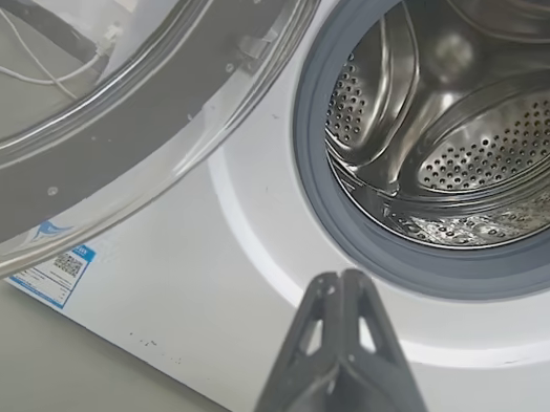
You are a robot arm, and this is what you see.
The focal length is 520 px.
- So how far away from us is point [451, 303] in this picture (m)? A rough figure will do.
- 0.52 m
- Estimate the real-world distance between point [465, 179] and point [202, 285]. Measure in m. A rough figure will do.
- 0.51 m
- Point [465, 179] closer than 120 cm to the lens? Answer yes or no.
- yes
